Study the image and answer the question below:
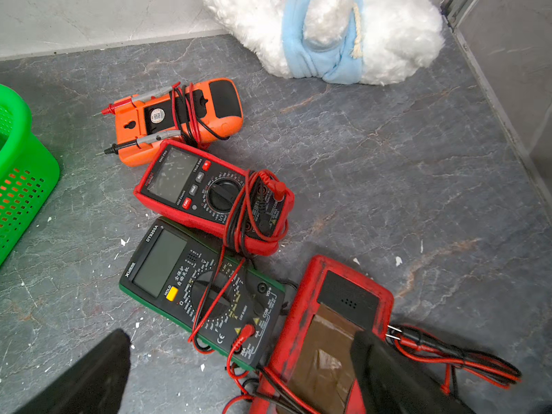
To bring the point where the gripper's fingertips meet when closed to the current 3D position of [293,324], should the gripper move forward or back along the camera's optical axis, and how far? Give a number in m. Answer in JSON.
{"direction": "forward", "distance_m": 0.130}

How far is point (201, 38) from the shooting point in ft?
1.269

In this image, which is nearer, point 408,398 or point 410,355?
point 408,398

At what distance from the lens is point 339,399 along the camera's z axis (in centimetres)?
20.6

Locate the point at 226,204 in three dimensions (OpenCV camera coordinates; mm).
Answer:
(-54, -2, 241)

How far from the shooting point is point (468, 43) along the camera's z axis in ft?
1.533

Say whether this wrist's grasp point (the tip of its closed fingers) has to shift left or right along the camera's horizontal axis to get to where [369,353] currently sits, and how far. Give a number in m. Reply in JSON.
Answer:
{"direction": "right", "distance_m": 0.045}

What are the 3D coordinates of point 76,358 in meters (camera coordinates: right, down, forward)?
(-0.218, 0.155, 0.225)

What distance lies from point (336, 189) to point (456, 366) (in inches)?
7.73

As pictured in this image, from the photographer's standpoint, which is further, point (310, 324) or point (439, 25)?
point (439, 25)

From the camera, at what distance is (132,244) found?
10.55 inches

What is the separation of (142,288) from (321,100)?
0.334 m

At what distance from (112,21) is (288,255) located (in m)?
0.473

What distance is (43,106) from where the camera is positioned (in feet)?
1.061

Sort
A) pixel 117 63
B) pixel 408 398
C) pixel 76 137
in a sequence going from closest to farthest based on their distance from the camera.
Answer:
pixel 408 398 → pixel 76 137 → pixel 117 63

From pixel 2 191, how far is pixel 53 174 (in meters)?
0.068

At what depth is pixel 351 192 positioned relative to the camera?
31.2 centimetres

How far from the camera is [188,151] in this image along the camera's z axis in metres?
0.261

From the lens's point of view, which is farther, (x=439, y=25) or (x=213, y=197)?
(x=439, y=25)

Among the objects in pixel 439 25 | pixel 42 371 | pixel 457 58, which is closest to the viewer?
pixel 42 371

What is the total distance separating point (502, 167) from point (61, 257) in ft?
1.862

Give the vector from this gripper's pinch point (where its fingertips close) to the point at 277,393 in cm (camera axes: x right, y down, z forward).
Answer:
(1.2, 9.8, 10.5)

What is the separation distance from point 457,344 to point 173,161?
354 millimetres

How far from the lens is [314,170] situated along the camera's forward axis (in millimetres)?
318

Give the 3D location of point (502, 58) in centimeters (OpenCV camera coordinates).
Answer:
(35.3, -21.9, 42.0)

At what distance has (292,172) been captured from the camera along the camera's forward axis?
1.036ft

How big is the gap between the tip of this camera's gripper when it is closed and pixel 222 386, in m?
0.188
